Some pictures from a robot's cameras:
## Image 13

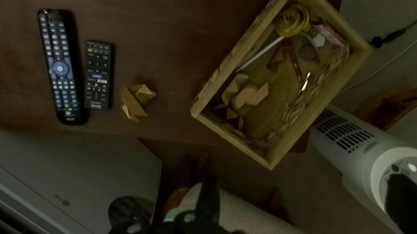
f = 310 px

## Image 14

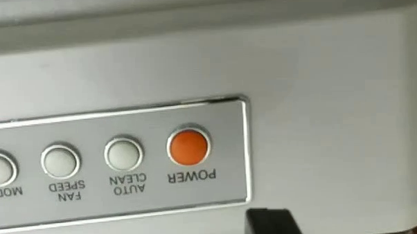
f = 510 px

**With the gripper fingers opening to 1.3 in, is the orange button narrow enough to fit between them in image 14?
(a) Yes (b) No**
(a)

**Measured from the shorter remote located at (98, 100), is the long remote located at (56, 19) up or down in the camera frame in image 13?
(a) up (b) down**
(a)

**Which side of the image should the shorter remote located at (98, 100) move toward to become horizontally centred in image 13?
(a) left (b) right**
(b)

